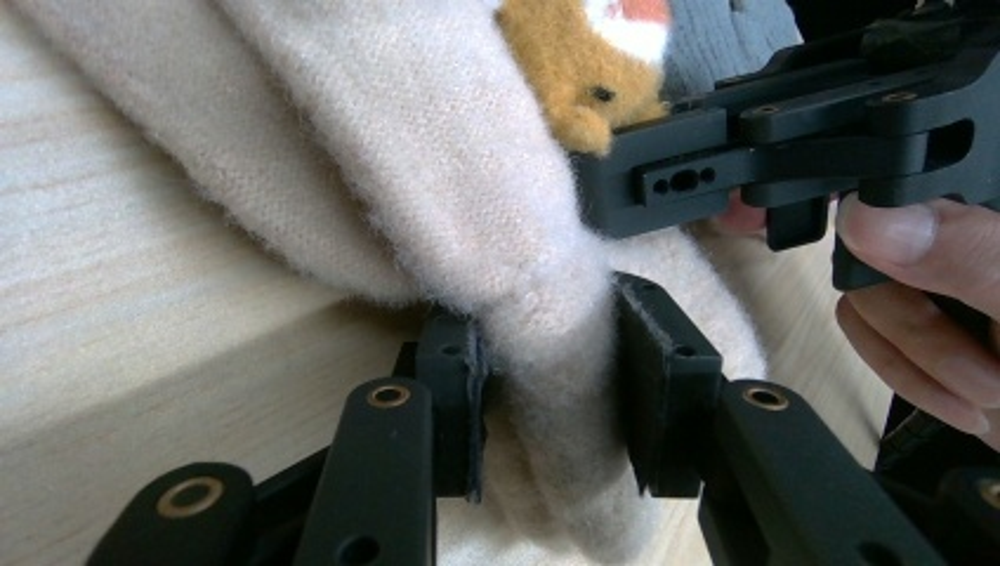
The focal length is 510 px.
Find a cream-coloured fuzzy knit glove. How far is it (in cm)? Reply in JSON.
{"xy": [345, 116], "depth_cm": 8.3}
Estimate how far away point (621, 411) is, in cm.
9.0
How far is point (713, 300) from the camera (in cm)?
12.7
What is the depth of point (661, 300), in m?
0.088
